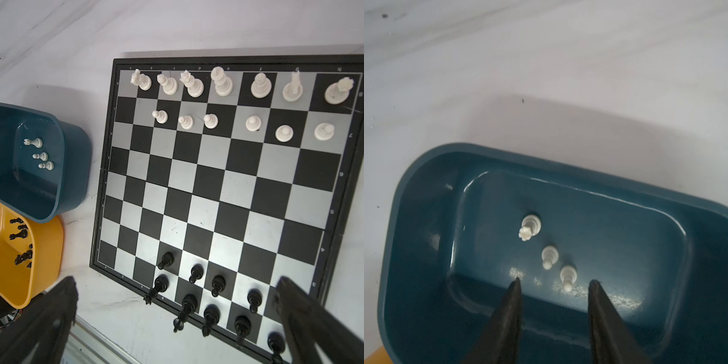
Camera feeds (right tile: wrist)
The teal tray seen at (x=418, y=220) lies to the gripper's left.
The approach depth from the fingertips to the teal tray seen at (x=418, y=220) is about 6.8cm.
